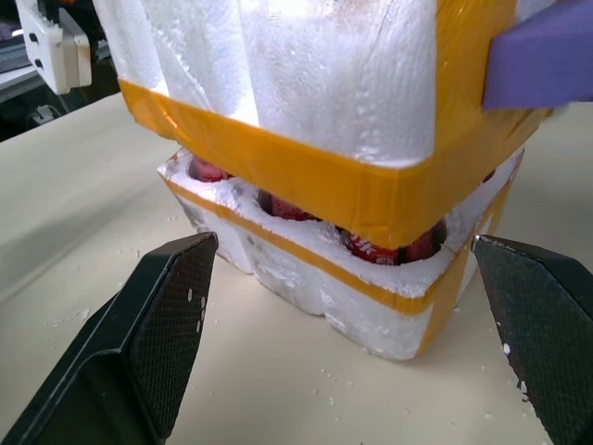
How far does the camera sit from the spot at 357,304? [centimetres] A rough figure will do. Return JSON.
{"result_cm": 23}

How much distance separates the camera from the spot at 540,254? [centimetres] A rough figure will do. Return JSON.
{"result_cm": 8}

Camera-to-spot at 41,31 range? [centimetres] A rough figure will do. Return JSON.
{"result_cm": 24}

How far off is the spot at 540,277 from whoever took this picture? [centimetres] A rough figure will do. Return JSON.
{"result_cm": 7}

Give me the depth of the spot at 263,239. [centimetres] A rough figure will do. Return JSON.
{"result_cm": 25}

How far do you reckon the spot at 160,355 is from the spot at 272,279? [centimetres] A rough figure will do. Return JSON.
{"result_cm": 23}

